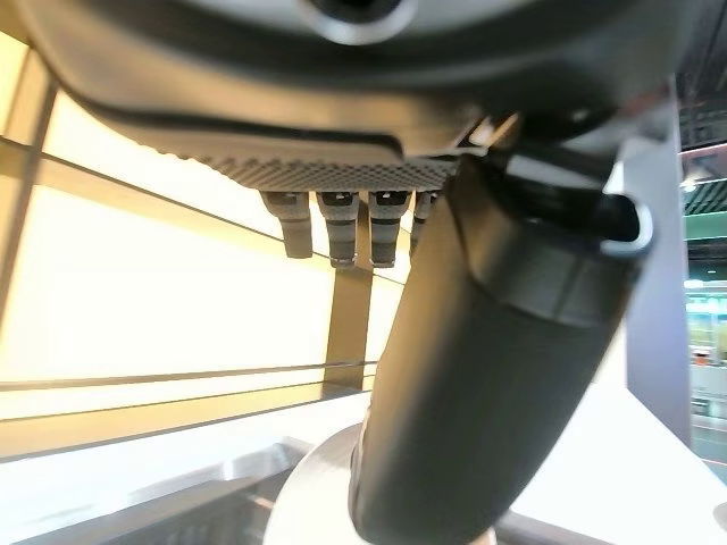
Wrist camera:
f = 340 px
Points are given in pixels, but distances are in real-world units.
distance between the spot at (103, 23) and the spot at (628, 118): 2.8 in
depth at the spot at (570, 268): 2.1 in
spatial distance the spot at (461, 330) to the spot at (382, 131): 1.5 in
the spot at (557, 23) camera range: 1.6 in
estimated depth of the spot at (103, 23): 1.6 in
the spot at (557, 23) to the spot at (591, 184) dist: 1.0 in
